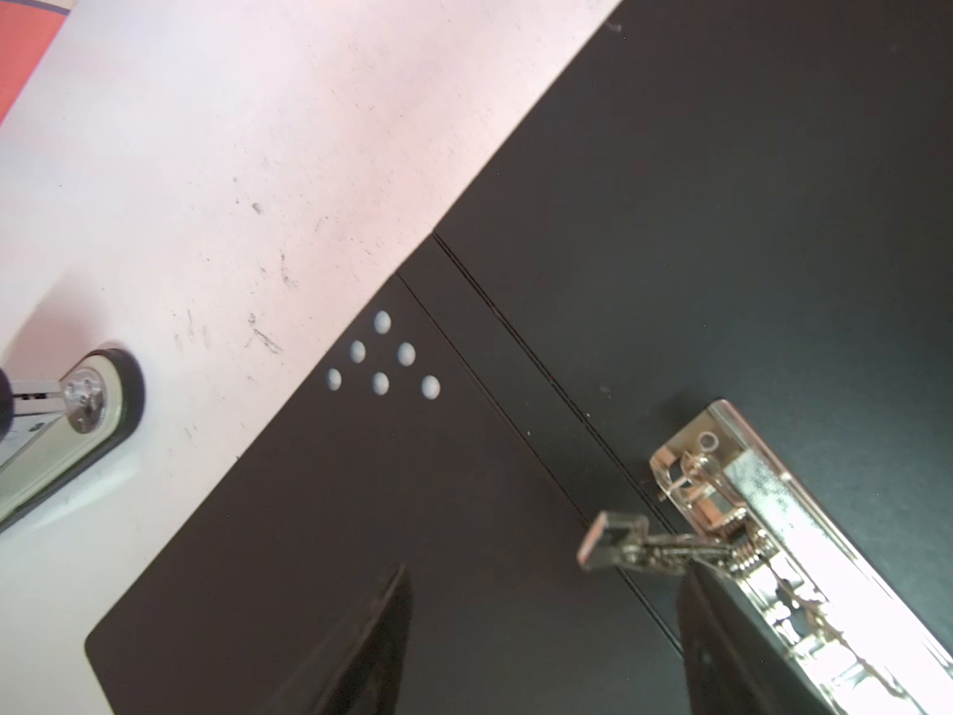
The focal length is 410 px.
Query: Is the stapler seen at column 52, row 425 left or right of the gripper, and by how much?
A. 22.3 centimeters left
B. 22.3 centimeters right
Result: A
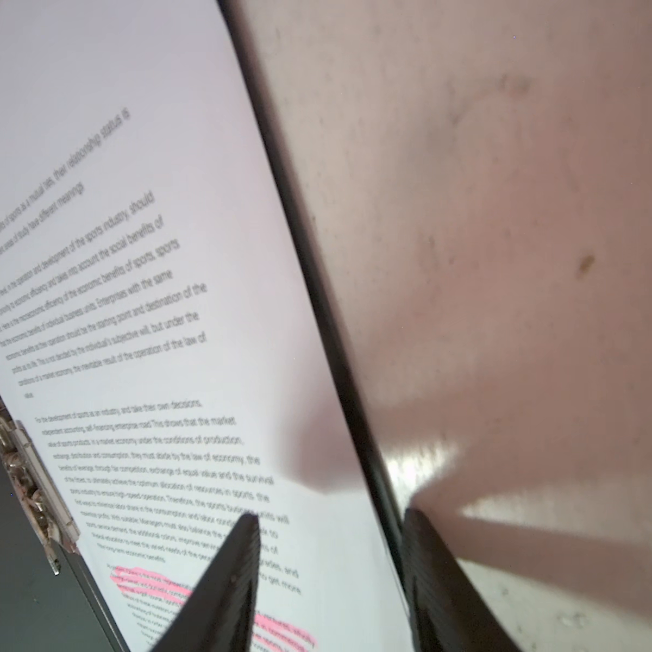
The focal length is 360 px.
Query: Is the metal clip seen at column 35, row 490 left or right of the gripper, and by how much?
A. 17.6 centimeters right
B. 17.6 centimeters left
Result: B
